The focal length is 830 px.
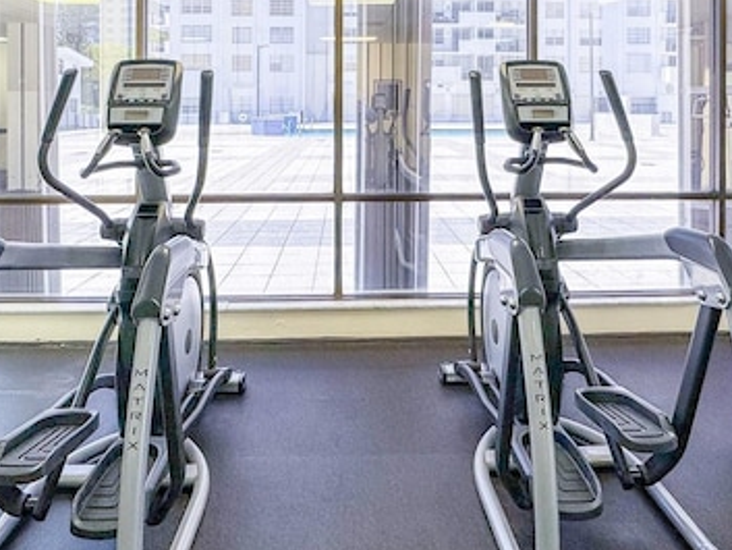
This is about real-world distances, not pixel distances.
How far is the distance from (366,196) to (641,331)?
202 centimetres

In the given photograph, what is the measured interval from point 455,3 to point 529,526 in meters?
3.74

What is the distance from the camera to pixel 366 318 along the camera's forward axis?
5.35 metres

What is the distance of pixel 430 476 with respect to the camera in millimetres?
3140

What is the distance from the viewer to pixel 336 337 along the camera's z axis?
5.33 m

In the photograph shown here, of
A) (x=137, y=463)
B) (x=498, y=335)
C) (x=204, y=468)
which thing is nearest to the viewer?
(x=137, y=463)

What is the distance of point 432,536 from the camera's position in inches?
104

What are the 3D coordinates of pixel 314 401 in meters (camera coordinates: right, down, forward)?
(-0.26, 0.63, 4.09)

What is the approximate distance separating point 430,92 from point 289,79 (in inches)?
36.9

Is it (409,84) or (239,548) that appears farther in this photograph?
(409,84)

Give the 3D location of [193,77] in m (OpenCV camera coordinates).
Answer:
(-1.13, -1.29, 5.48)

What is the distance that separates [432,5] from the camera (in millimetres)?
5408

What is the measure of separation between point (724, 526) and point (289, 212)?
3.57 m

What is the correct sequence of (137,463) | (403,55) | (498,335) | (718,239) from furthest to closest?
(403,55) > (498,335) > (718,239) > (137,463)

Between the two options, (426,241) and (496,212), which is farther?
(426,241)

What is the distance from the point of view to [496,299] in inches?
143

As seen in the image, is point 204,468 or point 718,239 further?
point 204,468

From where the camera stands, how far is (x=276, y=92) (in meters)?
5.55

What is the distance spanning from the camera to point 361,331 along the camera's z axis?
5345 millimetres

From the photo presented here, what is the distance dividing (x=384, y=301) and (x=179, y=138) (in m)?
1.80

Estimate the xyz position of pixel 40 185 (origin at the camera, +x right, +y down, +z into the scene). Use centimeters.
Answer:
(-216, -59, 552)

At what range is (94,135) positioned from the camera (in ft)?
18.5

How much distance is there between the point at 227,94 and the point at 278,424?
269 cm
